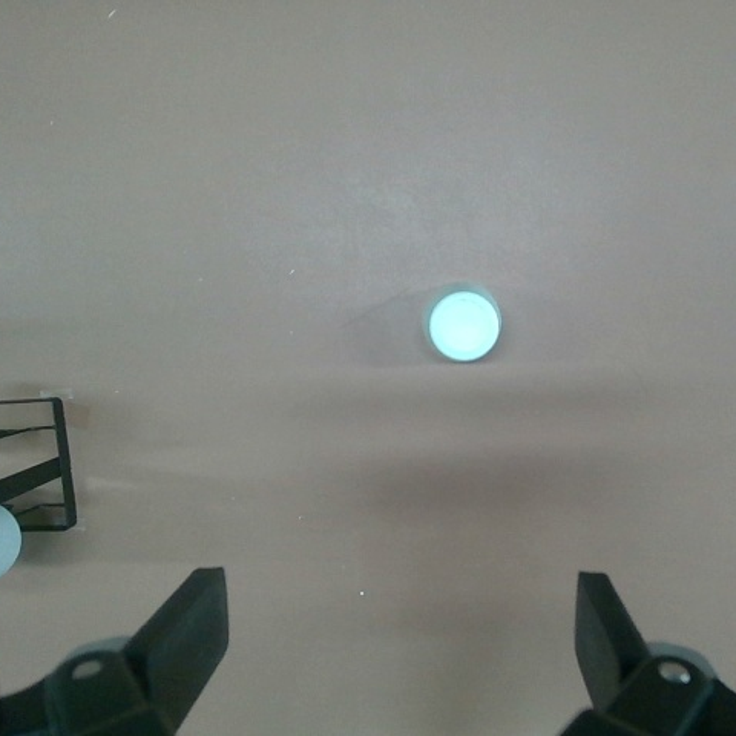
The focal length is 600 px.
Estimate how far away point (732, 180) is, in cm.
54.7
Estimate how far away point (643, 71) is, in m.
0.534
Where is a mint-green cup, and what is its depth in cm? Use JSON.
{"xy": [463, 324], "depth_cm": 48.6}
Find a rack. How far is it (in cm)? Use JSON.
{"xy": [23, 459], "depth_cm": 57.7}
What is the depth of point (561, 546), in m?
0.591
